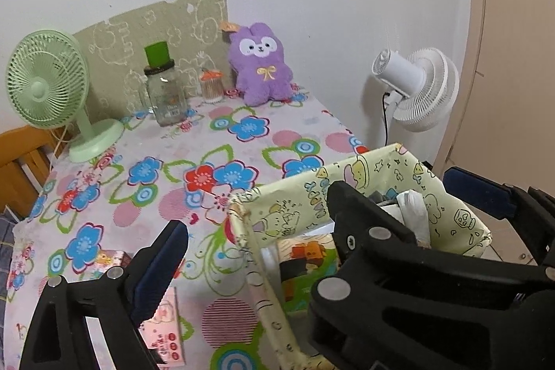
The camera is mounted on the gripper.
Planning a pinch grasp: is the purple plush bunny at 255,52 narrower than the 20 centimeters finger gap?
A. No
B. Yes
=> B.
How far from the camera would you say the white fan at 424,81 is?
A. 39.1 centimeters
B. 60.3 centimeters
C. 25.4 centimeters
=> B.
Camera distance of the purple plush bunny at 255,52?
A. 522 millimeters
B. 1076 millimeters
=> A.
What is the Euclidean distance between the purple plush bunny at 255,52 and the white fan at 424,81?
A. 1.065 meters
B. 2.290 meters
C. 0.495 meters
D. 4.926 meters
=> C.
